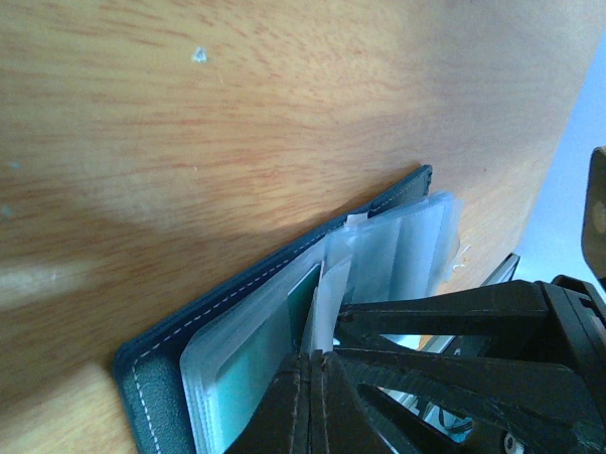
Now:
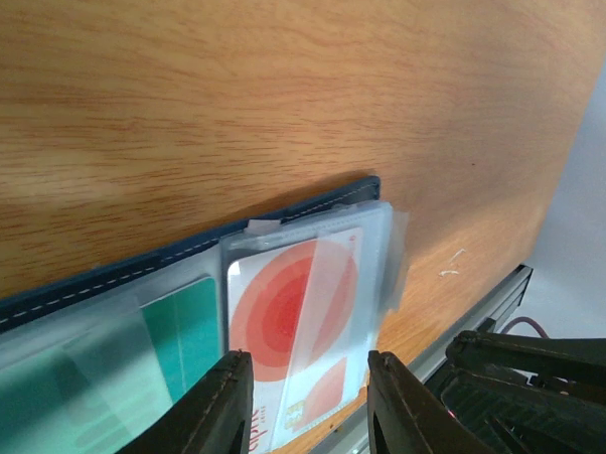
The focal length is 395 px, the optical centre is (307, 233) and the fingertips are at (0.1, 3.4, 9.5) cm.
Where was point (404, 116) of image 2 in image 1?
[440, 137]
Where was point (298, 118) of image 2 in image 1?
[372, 150]
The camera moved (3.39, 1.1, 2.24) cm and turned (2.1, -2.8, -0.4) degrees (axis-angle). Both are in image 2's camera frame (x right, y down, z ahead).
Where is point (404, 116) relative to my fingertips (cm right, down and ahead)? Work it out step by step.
Match in image 1: (440, 137)
Lens distortion: small
Corrected for the turn = (440, 137) rotated by (-2.1, 2.8, 0.4) degrees = (461, 152)
Disparity in x = 461 - 404 = 57 px
Pixels from centre = 461 - 307 = 154 px
Depth = (focal length · move right - pixels from centre · move ahead) / disparity = (395 · 3.39 - 154 · 2.24) / 57 = (1339.05 - 344.96) / 57 = 994.09 / 57 = 17.4 cm
Right of the camera = (x - centre x) · depth / focal length = (404 - 307) · 17.4 / 395 = 4.3 cm
Down from the camera = (y - centre y) · depth / focal length = (116 - 233) · 17.4 / 395 = -5.2 cm
From the fingertips = (right, down, depth) - fingertips = (4.3, -5.2, 17.4) - (0.1, 3.4, 9.5) = (4.2, -8.6, 7.9) cm
Would closing now pinch that exact spot? no
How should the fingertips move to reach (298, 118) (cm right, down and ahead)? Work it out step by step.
Match in image 1: (372, 150)
Lens distortion: small
Corrected for the turn = (372, 150) rotated by (-2.1, 2.8, 0.4) degrees = (392, 165)
Disparity in x = 392 - 298 = 94 px
Pixels from centre = 392 - 307 = 85 px
Depth = (focal length · move right - pixels from centre · move ahead) / disparity = (395 · 3.39 - 85 · 2.24) / 94 = (1339.05 - 190.4) / 94 = 1148.65 / 94 = 12.2 cm
Right of the camera = (x - centre x) · depth / focal length = (298 - 307) · 12.2 / 395 = -0.3 cm
Down from the camera = (y - centre y) · depth / focal length = (118 - 233) · 12.2 / 395 = -3.6 cm
From the fingertips = (right, down, depth) - fingertips = (-0.3, -3.6, 12.2) - (0.1, 3.4, 9.5) = (-0.4, -7.0, 2.7) cm
Would closing now pinch that exact spot? no
